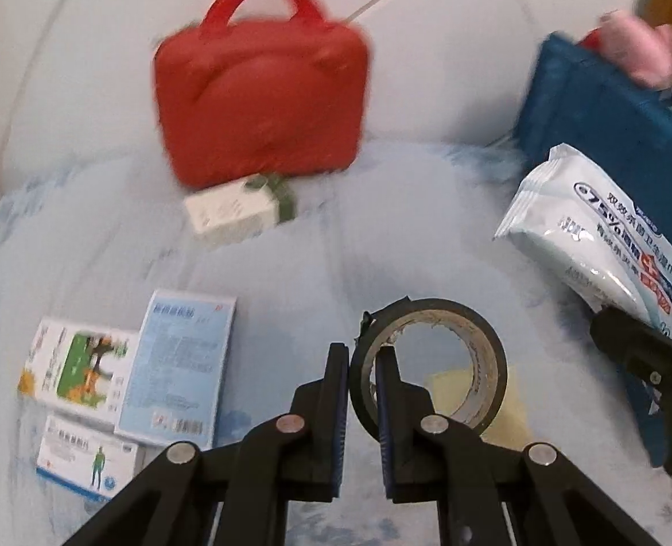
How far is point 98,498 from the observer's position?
0.734ft

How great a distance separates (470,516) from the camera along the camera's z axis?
48 millimetres

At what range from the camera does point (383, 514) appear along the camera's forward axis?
0.854 feet

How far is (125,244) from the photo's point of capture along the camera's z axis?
1.344 ft

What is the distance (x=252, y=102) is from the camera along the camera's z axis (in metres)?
0.370

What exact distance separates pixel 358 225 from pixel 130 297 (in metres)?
0.304

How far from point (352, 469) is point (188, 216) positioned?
37.0cm

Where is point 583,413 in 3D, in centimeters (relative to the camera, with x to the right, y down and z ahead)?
(28.6, 16.9, 31.8)

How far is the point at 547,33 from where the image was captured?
481 mm

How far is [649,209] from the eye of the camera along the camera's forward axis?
0.789ft

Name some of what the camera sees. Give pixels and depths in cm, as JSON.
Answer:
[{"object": "black tape roll", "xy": [431, 366], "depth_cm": 35.5}, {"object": "light blue tablecloth", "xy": [302, 268], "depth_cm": 41.3}, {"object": "red zip case", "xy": [262, 84], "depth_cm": 35.8}, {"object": "white-and-green box", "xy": [239, 210], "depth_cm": 41.7}]

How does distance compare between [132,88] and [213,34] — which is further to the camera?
[132,88]

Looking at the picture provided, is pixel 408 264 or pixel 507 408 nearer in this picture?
pixel 507 408

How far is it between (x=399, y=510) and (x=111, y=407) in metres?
0.290

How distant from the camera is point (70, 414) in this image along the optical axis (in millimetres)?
267

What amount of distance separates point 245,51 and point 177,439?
1.333ft

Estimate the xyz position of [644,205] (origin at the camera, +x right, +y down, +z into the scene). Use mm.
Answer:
(304, -64, 247)

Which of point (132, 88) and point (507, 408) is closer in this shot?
point (507, 408)
